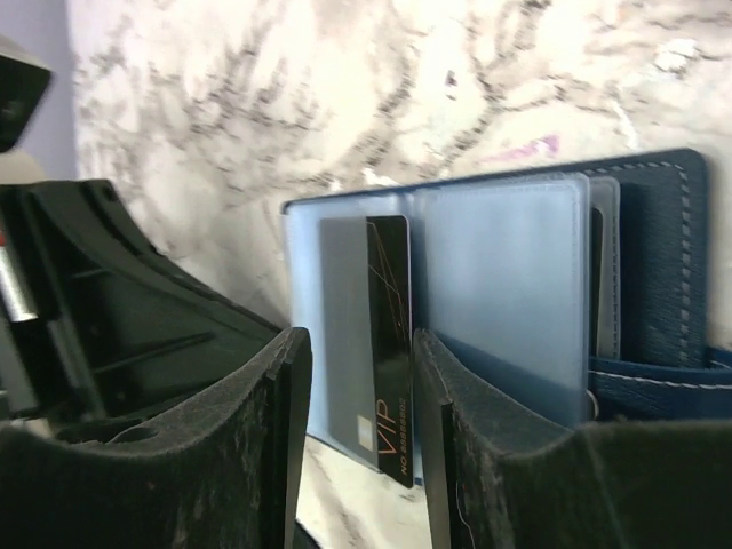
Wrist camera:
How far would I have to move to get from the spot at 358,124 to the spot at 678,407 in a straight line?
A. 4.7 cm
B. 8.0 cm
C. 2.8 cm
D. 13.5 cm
D
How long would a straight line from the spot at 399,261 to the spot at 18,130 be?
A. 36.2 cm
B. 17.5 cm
B
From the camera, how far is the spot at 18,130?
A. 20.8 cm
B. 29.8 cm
A
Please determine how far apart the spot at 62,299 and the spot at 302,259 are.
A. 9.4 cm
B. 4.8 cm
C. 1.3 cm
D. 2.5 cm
A
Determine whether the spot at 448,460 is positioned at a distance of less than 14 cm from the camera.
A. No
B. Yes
B
